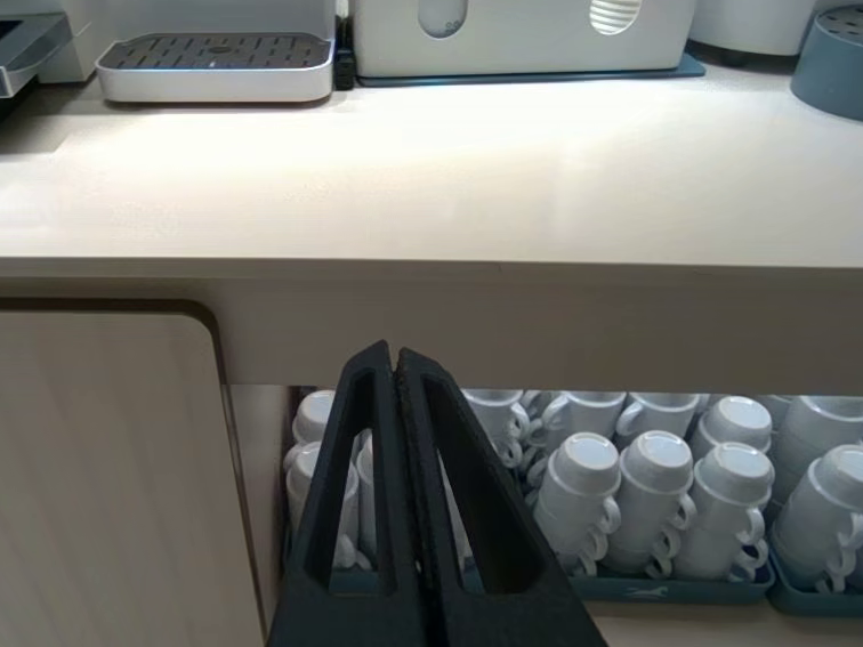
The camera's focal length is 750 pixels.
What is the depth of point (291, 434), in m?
0.84
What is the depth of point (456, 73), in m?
0.62
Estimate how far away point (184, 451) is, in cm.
52.9
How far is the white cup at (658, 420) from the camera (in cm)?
77.0
